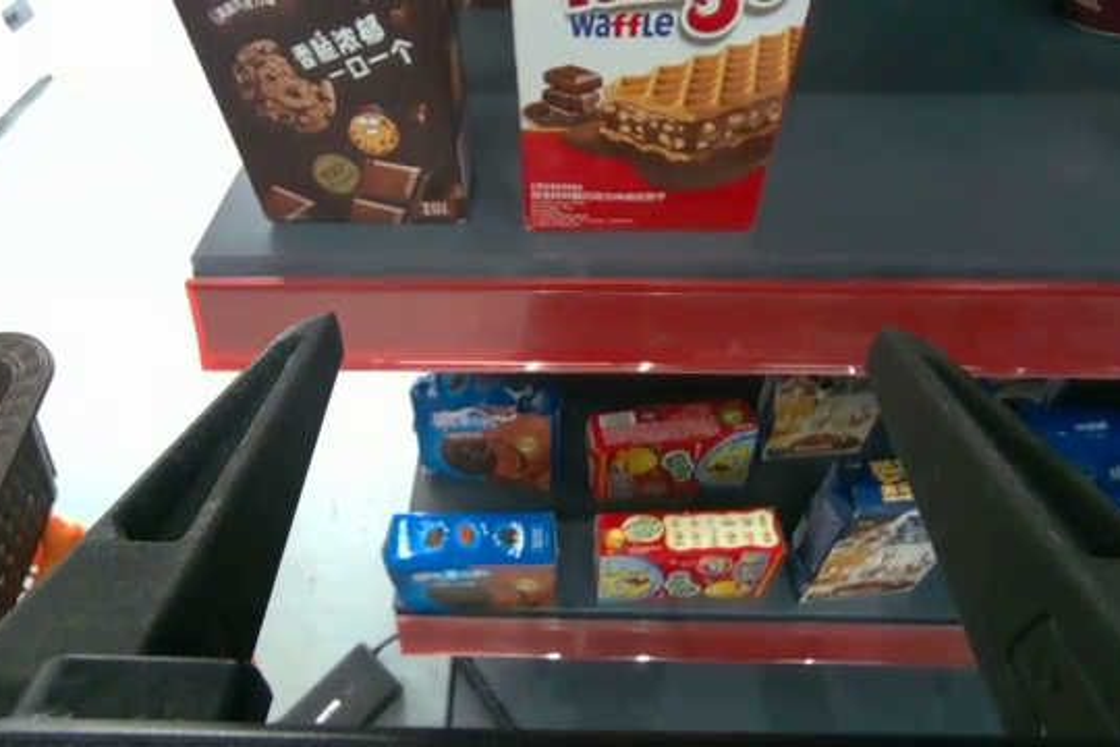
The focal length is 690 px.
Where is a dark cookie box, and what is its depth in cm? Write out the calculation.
Position in the image: (334, 73)
Edges: (222, 112), (463, 112)
Apparent size = 463 - 222 = 241 px
Real size ≈ 8.8 cm
Distance from the camera = focal length * real size / apparent size = 690 * 8.8 / 241 = 25.2 cm
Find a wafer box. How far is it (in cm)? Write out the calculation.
Position in the image: (654, 75)
Edges: (521, 115), (782, 115)
Apparent size = 782 - 521 = 261 px
Real size ≈ 9.0 cm
Distance from the camera = focal length * real size / apparent size = 690 * 9.0 / 261 = 23.8 cm
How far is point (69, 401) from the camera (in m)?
1.23
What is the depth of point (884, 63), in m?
0.38
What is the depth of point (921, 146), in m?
0.33
